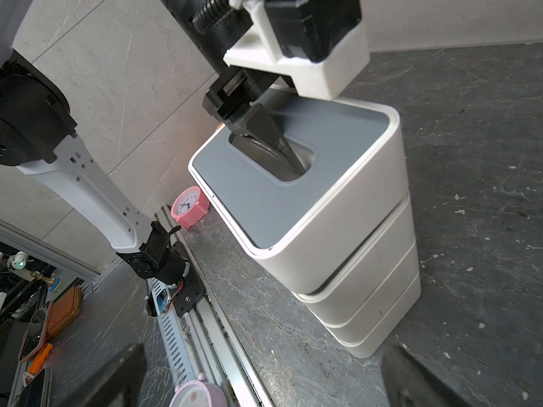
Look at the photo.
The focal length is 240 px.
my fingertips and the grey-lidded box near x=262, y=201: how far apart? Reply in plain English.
Around 10.0 cm to the grey-lidded box near x=262, y=201.
